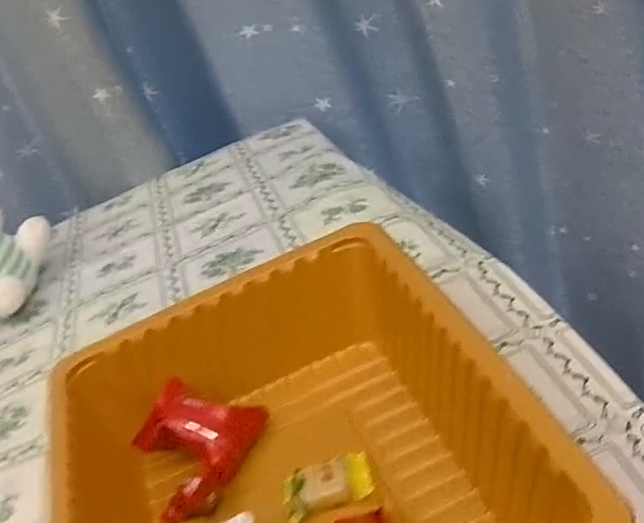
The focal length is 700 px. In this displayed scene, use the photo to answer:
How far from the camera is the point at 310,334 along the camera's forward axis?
430 millimetres

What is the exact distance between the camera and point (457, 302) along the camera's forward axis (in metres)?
0.443

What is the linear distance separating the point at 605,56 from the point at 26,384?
0.710 meters

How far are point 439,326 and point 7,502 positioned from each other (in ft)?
0.967

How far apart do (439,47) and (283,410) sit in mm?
581

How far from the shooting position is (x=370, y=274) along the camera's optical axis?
420 mm

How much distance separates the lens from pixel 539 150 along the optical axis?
0.893 meters

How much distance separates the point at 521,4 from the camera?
792 millimetres

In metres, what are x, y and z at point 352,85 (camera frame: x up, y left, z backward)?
(0.218, -0.039, -0.863)

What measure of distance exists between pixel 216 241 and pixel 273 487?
0.982ft

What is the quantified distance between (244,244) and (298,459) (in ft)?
0.851

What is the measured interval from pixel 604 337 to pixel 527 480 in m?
0.824

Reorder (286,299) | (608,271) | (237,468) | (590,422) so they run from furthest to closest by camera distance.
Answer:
(608,271) → (286,299) → (237,468) → (590,422)

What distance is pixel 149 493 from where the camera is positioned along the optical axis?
1.243 ft

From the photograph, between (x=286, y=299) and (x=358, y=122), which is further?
(x=358, y=122)

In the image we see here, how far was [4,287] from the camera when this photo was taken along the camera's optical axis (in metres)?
0.605

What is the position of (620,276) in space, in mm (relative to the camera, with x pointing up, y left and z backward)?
(-7, -417, -945)

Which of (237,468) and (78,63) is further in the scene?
(78,63)

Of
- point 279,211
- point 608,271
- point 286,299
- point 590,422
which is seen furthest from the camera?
point 608,271

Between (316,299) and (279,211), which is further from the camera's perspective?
(279,211)

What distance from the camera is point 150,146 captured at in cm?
80.8

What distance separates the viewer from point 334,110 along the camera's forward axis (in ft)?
2.845

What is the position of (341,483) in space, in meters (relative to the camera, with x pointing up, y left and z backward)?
(-0.105, -0.010, -0.331)
